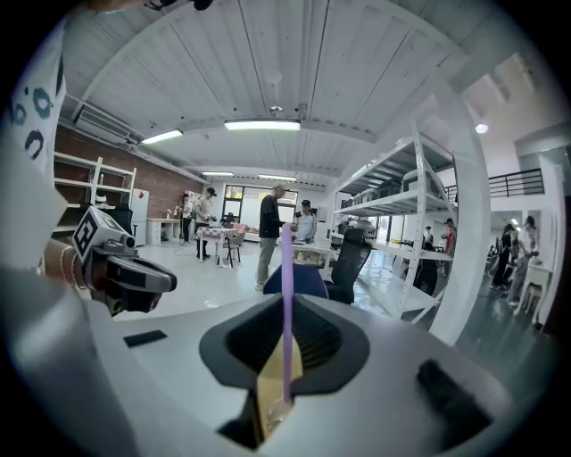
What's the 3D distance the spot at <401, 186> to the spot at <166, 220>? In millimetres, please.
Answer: 5788 mm
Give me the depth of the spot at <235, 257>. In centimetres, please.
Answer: 342.7 cm
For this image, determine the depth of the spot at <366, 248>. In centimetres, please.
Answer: 114.6 cm
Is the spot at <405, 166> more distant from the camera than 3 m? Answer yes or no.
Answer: no
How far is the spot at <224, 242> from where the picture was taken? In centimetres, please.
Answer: 271.5 cm
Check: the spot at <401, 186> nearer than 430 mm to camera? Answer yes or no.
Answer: no
